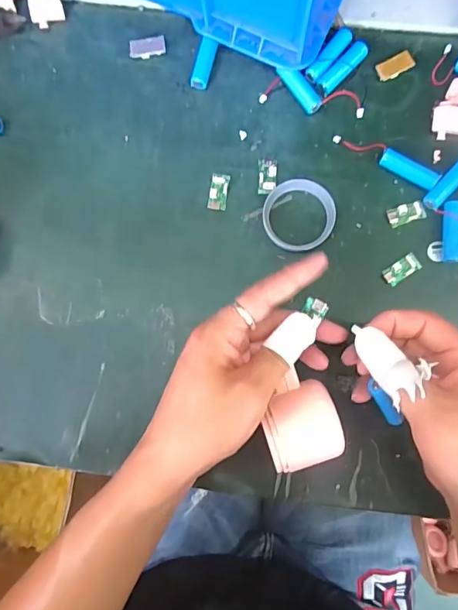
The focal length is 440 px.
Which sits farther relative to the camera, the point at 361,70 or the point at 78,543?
the point at 361,70

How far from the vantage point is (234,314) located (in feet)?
0.89

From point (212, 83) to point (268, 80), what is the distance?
0.159ft

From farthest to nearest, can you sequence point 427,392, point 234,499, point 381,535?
point 234,499 → point 381,535 → point 427,392

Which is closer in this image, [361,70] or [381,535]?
[361,70]

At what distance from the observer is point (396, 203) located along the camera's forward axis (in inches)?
14.30

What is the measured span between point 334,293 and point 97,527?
237 mm

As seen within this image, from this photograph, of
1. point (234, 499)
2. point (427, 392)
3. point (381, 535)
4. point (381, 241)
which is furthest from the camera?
point (234, 499)

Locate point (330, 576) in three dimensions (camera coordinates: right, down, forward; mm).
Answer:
(102, 273, 430)

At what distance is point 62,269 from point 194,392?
0.602 ft

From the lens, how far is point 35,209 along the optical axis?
0.38 metres

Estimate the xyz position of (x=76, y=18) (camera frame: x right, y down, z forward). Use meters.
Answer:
(-0.132, -0.247, 0.394)

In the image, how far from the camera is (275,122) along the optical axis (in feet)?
1.24

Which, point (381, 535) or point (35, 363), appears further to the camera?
point (381, 535)

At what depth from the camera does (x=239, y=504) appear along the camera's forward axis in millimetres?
474

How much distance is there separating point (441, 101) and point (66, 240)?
332 mm

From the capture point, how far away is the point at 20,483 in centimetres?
87.8

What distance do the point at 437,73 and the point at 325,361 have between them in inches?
10.50

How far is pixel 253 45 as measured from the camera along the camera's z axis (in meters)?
0.37

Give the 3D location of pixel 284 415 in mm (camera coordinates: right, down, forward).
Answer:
(37, 74, 293)

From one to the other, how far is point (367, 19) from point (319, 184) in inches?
6.00

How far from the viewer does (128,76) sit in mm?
387

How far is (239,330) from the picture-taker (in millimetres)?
270
